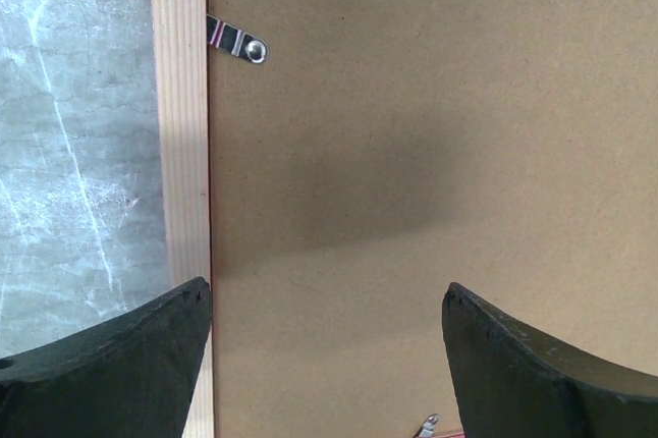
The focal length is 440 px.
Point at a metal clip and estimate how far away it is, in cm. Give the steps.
Pixel: (229, 40)
Edge pixels: (206, 28), (266, 56)
Size in pixels = √((266 - 206)² + (56 - 28)²) = 66 px
Physical size ≈ 2.0 cm
Distance from the camera = focal length · physical size / size in pixels = 440 · 2.0 / 66 = 13.3 cm
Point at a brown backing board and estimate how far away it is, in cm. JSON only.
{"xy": [505, 142], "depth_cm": 18.4}
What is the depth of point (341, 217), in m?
0.179
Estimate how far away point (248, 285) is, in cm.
18.0
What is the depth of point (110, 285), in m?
0.169
